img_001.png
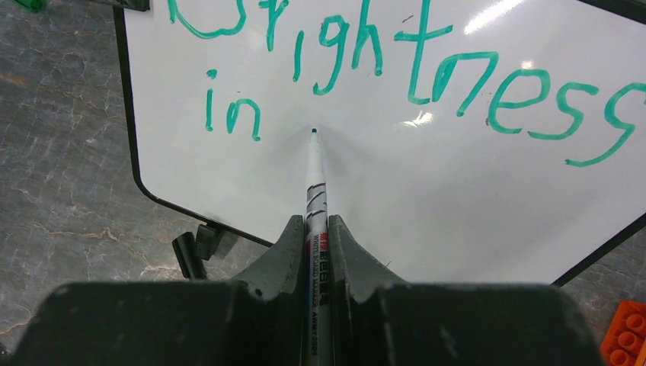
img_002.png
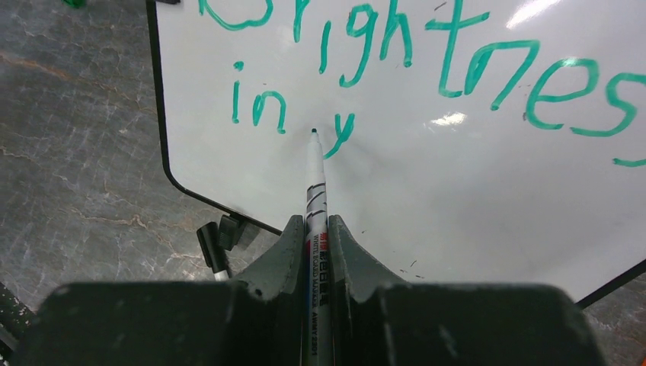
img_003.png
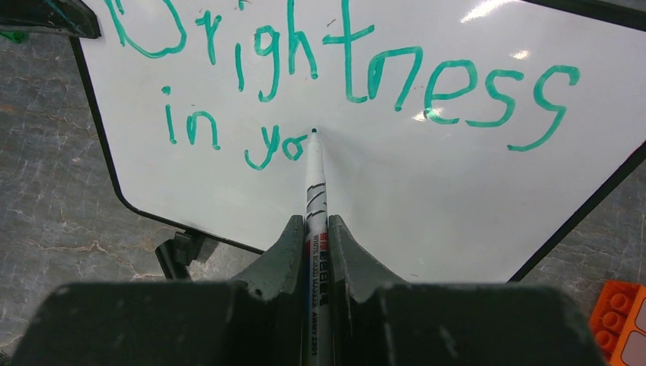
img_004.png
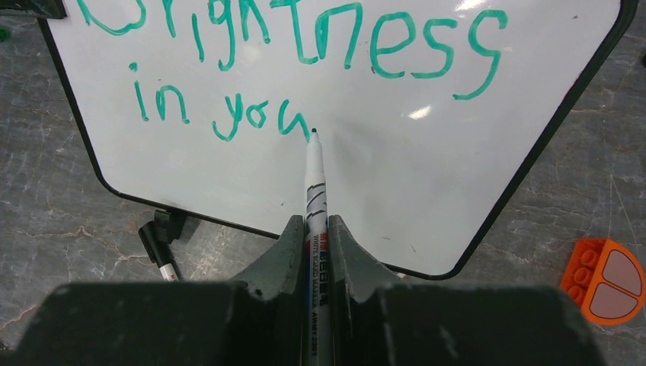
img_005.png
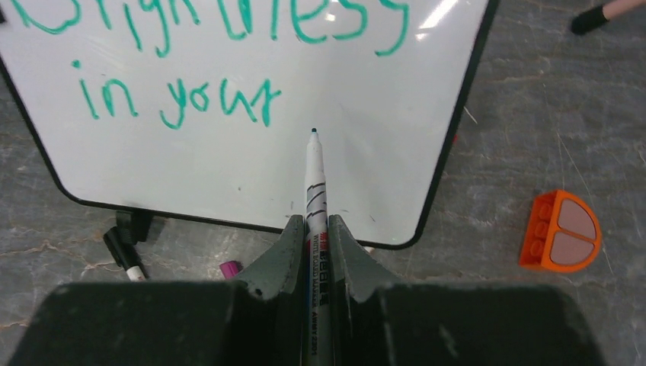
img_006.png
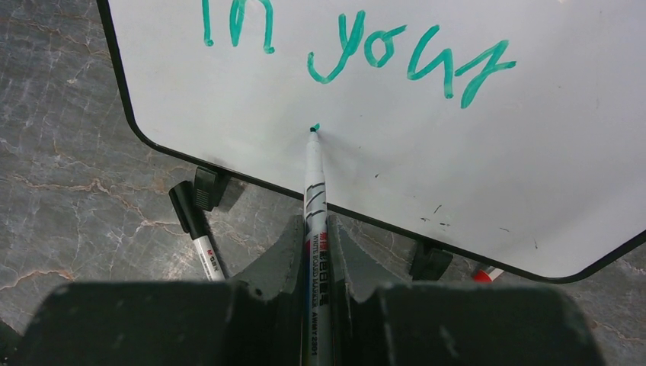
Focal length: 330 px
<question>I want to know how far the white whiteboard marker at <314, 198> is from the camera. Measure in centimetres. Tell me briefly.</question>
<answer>Roughly 14 centimetres from the viewpoint.</answer>
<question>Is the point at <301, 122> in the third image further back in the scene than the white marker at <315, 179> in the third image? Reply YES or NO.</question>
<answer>YES</answer>
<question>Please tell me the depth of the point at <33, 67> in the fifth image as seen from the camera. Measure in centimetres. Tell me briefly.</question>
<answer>21 centimetres, roughly.</answer>
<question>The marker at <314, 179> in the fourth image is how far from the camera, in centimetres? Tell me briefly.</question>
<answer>15 centimetres, roughly.</answer>
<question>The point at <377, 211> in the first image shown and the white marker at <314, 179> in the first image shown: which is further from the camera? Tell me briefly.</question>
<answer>I'd go with the point at <377, 211> in the first image shown.</answer>
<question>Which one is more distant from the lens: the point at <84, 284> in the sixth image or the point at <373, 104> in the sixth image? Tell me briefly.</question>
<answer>I'd go with the point at <373, 104> in the sixth image.</answer>
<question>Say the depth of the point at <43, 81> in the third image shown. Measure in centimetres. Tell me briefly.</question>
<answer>The camera is 31 centimetres from the point at <43, 81> in the third image shown.</answer>
